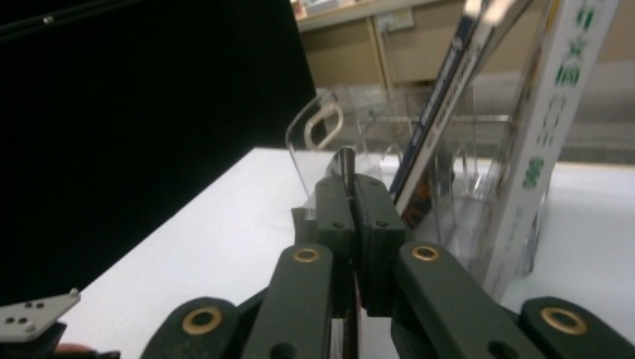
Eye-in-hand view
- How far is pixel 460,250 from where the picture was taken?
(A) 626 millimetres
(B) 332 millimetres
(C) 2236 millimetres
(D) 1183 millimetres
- (B)
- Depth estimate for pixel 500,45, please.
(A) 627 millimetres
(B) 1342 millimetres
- (B)
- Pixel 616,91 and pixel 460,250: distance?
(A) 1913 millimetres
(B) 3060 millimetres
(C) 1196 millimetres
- (A)
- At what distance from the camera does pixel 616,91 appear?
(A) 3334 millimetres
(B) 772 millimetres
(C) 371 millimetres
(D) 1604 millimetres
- (D)
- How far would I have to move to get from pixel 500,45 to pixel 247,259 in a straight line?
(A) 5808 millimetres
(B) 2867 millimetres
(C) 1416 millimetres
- (C)
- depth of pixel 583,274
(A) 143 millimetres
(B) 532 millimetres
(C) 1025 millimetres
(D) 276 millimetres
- (D)
